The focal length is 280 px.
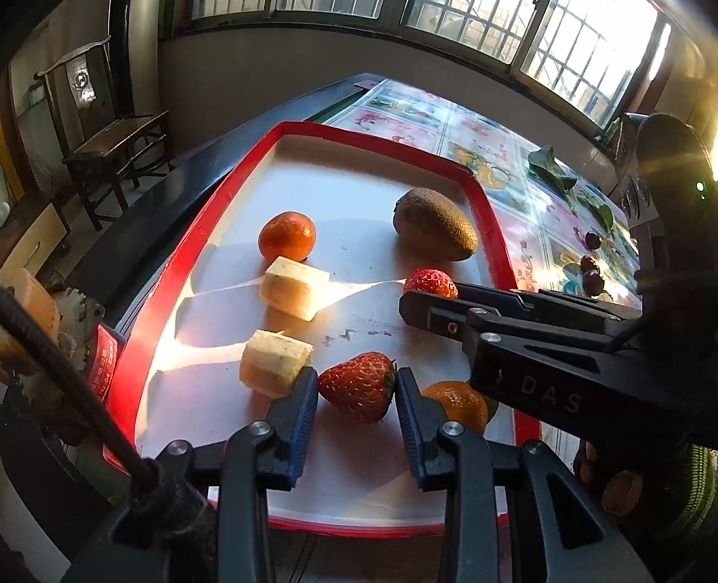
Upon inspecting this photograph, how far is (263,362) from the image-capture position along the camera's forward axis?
10.4 cm

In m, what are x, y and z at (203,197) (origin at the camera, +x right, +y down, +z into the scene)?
(-0.121, -0.075, 0.189)

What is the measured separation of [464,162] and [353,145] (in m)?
0.165

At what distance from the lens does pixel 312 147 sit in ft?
0.792

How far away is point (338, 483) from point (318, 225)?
0.158m

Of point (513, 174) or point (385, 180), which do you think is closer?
point (385, 180)

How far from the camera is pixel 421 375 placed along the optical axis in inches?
5.66

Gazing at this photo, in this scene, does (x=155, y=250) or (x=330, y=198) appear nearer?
(x=155, y=250)

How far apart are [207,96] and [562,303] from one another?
1.774 metres

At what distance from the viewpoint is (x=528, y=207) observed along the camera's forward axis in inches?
11.86

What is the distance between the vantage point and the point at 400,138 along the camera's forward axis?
321 mm

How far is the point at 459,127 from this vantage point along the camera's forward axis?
412mm

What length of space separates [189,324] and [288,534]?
116 millimetres

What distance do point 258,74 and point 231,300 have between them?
4.823 ft

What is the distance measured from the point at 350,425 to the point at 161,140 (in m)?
1.414

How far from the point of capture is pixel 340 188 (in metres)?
0.221

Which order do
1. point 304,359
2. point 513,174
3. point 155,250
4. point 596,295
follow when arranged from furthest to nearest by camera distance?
1. point 513,174
2. point 596,295
3. point 155,250
4. point 304,359

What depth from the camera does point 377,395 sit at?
0.098 m

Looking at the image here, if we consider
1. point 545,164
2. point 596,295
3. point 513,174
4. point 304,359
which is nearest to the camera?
point 304,359

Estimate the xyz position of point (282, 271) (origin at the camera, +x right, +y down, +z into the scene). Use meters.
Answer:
(-0.036, -0.010, 0.131)

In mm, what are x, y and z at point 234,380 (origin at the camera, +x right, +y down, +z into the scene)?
(-60, 42, 121)

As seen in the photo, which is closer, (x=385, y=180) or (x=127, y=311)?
(x=127, y=311)

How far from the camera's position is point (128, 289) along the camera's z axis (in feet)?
0.440
